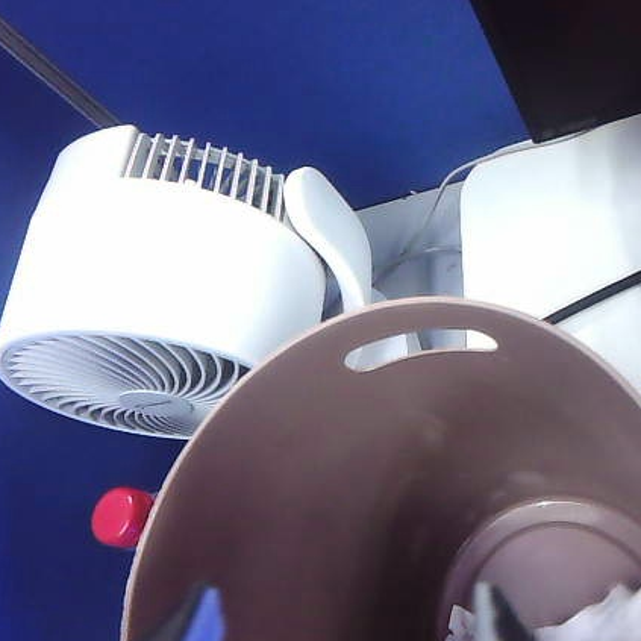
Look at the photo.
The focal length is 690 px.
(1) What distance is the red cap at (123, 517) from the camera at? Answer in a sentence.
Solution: The distance between the lens and the red cap at (123, 517) is 39 cm.
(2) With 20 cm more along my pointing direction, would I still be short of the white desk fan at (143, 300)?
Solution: Yes.
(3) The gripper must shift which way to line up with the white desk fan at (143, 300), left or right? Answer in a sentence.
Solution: From the hand's current position, the white desk fan at (143, 300) is to the left.
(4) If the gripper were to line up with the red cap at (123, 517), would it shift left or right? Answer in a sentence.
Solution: The red cap at (123, 517) is positioned to the gripper's left.
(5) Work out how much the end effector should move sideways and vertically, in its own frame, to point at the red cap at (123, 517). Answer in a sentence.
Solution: It's 15 cm left and 21 cm down in the gripper's frame.
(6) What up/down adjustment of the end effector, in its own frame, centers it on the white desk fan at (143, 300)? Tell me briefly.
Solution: The gripper should go 10 cm down.
